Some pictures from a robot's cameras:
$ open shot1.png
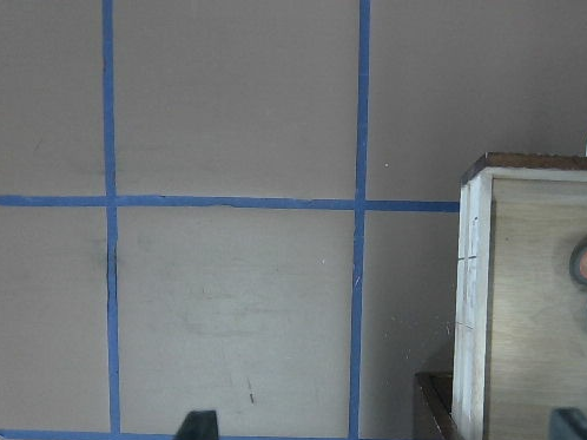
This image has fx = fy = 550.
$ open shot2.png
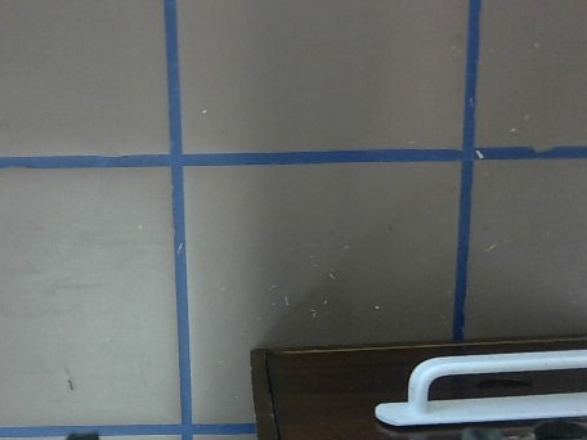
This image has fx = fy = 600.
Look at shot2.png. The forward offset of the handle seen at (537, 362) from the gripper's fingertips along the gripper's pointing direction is 0.206m.
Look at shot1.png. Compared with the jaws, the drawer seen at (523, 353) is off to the right.
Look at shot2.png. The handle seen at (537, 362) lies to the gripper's right.
